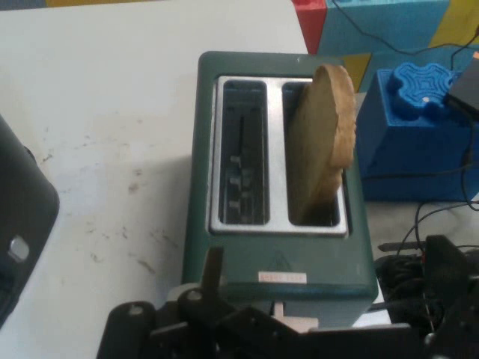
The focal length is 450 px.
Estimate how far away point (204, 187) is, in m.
0.315
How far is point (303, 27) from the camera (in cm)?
106.9
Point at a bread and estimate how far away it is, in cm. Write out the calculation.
Pixel: (322, 130)
Opposite edges: (320, 66), (320, 206)
Span in pixels = 206 - 66 = 140 px
Real span ≈ 10.3 cm
Depth = focal length · real span / span in pixels = 450 · 10.3 / 140 = 33.1 cm
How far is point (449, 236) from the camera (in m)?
1.082
